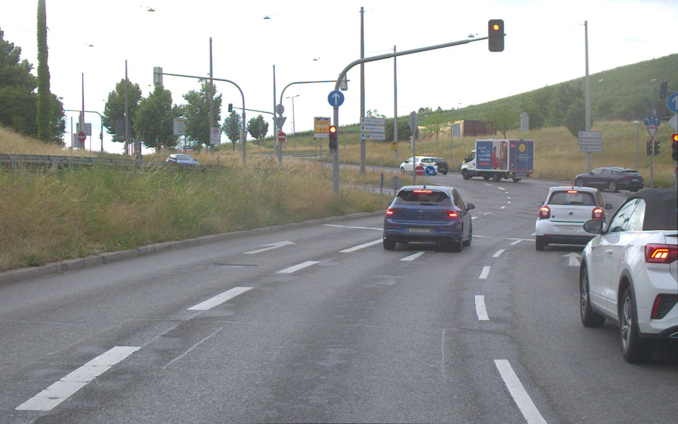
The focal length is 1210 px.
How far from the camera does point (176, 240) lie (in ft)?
82.5

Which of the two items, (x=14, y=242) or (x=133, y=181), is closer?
(x=14, y=242)

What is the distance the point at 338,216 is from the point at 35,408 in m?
31.2

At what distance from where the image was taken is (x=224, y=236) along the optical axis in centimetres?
2783

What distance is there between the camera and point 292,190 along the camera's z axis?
35.7 meters

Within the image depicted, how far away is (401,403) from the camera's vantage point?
8.50 metres

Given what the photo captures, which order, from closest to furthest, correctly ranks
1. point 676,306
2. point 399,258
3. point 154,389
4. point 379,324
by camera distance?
1. point 154,389
2. point 676,306
3. point 379,324
4. point 399,258

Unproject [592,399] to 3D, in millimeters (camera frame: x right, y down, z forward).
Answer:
(1854, 1381, 8773)

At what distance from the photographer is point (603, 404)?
30.2 ft

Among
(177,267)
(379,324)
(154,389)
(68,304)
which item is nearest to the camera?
(154,389)

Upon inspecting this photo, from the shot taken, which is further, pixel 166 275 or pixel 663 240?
pixel 166 275

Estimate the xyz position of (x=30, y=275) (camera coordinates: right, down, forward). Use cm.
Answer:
(-437, 96, 1729)

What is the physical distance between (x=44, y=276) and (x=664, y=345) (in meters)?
10.4

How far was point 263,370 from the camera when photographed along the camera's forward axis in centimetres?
987

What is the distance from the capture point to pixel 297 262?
2167 cm

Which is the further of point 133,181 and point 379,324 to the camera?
point 133,181

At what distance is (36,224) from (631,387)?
42.6 ft

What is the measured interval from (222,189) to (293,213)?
11.2 ft

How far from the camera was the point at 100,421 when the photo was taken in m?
7.66

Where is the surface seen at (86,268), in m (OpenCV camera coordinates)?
(-4.00, 0.97, 19.35)

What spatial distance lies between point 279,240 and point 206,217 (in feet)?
6.21

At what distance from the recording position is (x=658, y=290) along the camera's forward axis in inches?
387

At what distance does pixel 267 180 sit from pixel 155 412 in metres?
29.2
